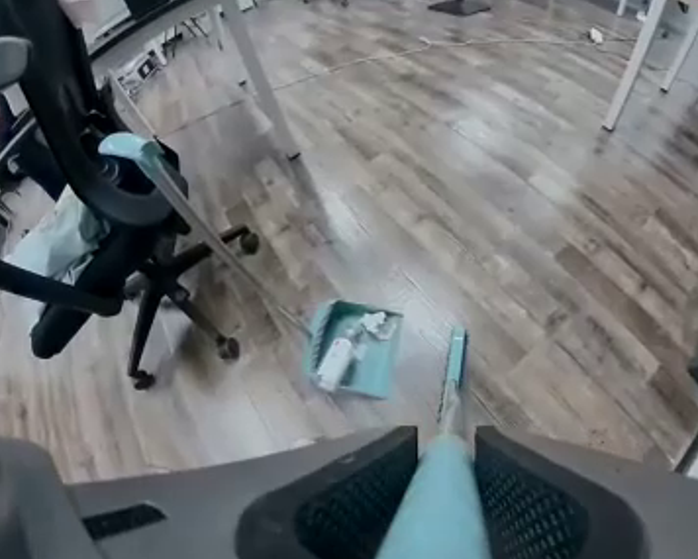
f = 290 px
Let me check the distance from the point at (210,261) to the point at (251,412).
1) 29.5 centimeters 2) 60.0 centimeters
2
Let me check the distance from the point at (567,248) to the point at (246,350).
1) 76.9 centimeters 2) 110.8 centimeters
2
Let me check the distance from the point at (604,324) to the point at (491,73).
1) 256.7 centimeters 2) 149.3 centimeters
2
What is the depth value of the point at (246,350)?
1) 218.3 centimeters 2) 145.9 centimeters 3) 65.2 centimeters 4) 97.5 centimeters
4
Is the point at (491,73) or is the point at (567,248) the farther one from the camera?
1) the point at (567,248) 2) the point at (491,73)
2
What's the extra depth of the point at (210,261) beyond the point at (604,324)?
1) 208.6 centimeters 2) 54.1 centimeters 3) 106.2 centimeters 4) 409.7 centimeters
2
